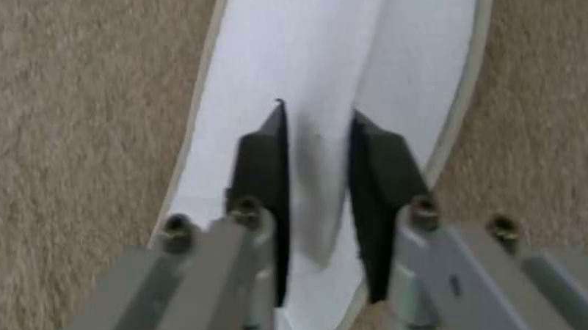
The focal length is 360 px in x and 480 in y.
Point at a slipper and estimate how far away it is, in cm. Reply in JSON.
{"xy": [354, 2], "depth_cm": 13.7}
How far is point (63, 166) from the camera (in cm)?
18.0
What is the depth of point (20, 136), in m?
0.183
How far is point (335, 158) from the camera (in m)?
0.128
